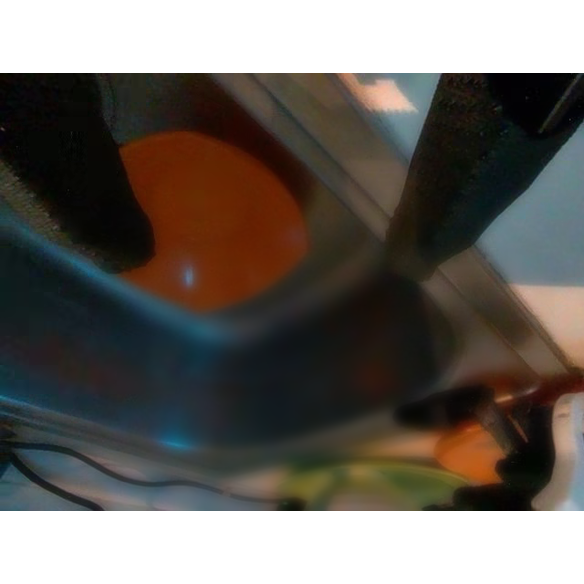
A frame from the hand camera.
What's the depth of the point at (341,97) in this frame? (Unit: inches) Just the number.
4.5
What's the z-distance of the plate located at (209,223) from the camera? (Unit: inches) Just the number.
14.2
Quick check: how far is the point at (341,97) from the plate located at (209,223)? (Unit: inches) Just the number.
10.4
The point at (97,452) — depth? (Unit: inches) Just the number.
16.1
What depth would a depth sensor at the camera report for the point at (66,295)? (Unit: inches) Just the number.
15.0
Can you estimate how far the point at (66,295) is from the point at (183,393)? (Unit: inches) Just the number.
6.5
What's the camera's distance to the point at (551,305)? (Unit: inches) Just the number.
7.5
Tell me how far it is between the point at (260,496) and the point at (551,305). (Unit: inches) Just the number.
18.8
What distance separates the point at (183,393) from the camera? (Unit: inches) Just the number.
16.6
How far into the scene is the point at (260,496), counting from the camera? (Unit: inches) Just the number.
20.7
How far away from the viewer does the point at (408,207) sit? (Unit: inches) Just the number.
3.4
